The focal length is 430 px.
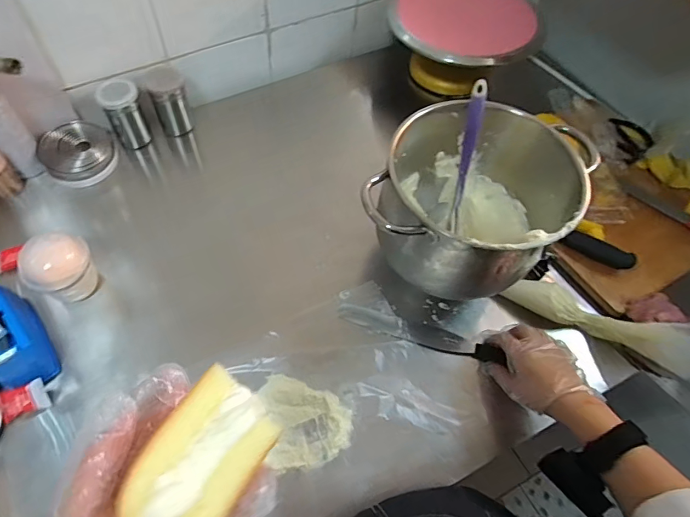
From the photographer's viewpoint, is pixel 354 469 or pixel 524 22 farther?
pixel 524 22

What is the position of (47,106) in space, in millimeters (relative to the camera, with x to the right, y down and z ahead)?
(-511, -261, 697)

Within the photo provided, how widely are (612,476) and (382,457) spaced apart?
245mm

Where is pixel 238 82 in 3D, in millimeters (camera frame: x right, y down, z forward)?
(-217, -355, 858)

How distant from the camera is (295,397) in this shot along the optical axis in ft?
1.900

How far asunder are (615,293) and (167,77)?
0.797 m

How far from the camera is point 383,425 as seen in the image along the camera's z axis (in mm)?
578

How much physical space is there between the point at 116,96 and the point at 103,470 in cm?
72.0

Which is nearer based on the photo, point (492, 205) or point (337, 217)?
point (492, 205)

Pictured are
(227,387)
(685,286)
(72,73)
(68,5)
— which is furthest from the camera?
(685,286)

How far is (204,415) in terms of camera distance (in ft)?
0.618

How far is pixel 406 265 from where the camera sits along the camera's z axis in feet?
1.981

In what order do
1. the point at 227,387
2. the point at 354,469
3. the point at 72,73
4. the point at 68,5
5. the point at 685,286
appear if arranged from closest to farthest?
the point at 227,387
the point at 354,469
the point at 68,5
the point at 72,73
the point at 685,286

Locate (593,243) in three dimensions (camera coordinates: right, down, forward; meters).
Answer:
(0.380, -0.022, 0.709)

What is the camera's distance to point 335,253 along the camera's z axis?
82.9 cm

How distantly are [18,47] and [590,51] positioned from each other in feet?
3.317

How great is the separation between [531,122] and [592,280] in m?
0.280

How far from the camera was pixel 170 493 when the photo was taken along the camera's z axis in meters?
0.166

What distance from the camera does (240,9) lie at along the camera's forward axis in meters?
0.757

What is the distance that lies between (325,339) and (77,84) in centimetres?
60.6

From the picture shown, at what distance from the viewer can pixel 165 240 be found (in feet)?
3.181

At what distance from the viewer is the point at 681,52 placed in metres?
0.691

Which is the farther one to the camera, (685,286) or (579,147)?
(685,286)
